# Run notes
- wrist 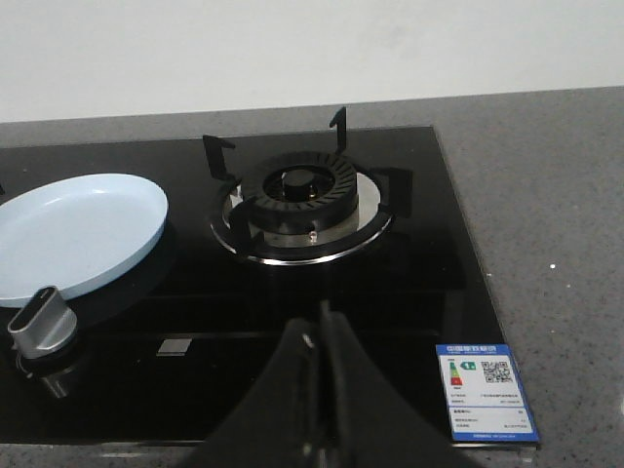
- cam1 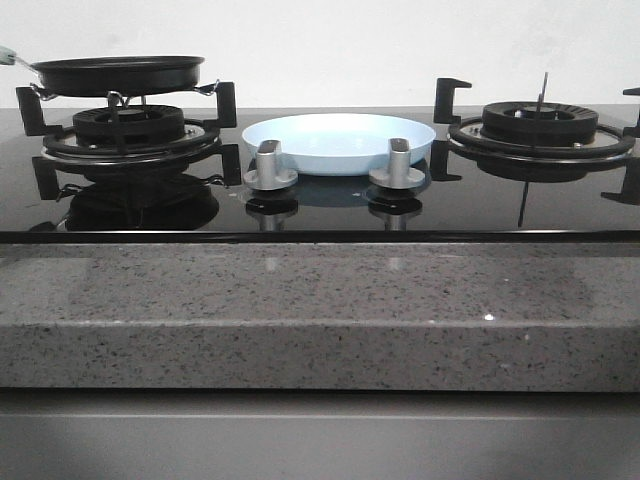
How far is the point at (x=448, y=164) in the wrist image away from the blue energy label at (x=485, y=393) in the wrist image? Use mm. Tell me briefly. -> Estimated: 293 millimetres.
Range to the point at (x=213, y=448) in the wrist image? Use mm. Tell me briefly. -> The depth is 66 millimetres.
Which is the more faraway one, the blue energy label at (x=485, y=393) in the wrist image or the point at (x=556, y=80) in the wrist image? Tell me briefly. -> The point at (x=556, y=80) in the wrist image is further away.
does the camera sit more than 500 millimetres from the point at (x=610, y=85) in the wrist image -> Yep
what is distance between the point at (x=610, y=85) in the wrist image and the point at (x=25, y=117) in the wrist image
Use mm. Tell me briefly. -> Approximately 845 millimetres.
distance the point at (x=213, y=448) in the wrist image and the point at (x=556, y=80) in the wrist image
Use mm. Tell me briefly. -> Around 735 millimetres.
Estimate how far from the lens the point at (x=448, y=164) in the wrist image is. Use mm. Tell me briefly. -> It's about 524 millimetres away.
